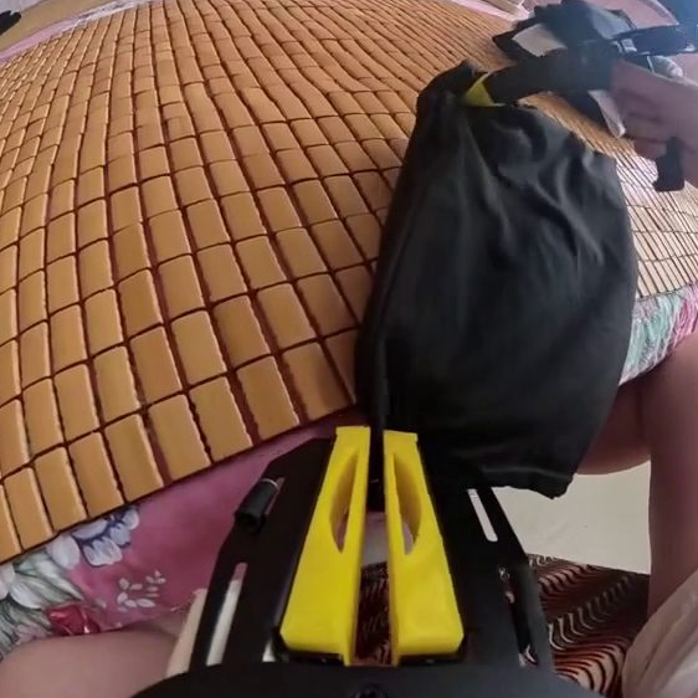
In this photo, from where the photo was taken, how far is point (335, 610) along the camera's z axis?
0.056 meters

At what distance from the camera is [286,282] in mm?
211

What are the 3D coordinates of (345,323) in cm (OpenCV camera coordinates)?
(-0.2, -1.5, 20.6)

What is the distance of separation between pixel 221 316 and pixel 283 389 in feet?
0.187

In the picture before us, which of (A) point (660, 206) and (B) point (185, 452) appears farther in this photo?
(A) point (660, 206)

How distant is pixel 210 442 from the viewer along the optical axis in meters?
0.168

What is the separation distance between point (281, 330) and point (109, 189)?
0.176 metres

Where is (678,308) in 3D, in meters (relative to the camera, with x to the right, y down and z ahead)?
(0.439, -0.083, 0.344)

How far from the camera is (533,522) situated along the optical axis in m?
0.924

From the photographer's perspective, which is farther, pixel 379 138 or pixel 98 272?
pixel 379 138

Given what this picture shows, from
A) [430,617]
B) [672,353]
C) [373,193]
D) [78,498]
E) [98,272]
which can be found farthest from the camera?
[672,353]

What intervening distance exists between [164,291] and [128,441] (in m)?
0.089

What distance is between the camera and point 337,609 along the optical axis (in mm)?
56

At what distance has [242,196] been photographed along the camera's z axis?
0.231m

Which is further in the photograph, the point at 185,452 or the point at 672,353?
the point at 672,353

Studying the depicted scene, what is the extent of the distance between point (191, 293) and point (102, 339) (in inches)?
2.31

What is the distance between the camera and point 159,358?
0.588 ft

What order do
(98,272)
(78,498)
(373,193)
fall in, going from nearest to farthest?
(78,498), (98,272), (373,193)

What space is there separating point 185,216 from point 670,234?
2.094ft

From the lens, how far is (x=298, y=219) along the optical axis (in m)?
0.231

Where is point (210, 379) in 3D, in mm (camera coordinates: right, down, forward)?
(-75, 14, 181)

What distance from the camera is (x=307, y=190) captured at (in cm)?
24.2

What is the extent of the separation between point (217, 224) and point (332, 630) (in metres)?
0.231
